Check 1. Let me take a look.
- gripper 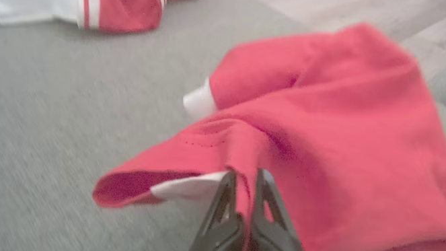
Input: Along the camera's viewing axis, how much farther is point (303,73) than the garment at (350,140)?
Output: about 0.032 m
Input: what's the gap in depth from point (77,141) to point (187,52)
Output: about 0.080 m
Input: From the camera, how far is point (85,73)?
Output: about 0.248 m
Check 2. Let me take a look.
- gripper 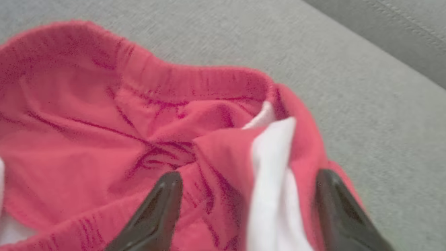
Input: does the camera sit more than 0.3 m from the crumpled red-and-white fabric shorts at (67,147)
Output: no
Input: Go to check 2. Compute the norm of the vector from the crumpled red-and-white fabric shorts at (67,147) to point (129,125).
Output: about 0.027 m
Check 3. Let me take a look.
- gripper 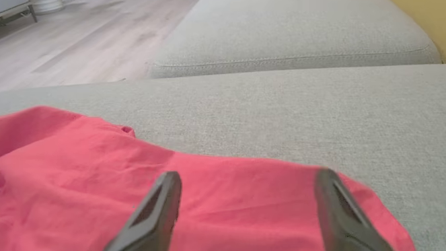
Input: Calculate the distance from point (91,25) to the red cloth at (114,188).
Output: about 2.573 m
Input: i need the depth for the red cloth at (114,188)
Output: about 0.202 m
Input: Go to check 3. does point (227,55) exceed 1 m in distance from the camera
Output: no
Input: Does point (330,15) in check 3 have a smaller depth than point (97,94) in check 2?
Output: no
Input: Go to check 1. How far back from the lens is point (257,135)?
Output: about 0.116 m
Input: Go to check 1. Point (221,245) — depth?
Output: about 0.072 m
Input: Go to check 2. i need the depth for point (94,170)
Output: about 0.135 m
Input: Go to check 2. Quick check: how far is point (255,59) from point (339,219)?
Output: about 0.142 m
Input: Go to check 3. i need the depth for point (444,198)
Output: about 0.206 m
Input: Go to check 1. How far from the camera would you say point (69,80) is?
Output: about 0.241 m
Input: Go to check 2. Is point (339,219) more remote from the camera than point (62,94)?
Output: no
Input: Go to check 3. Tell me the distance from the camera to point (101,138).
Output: about 0.232 m
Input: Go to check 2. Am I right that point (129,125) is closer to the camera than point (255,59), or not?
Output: yes
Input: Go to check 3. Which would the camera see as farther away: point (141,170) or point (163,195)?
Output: point (141,170)
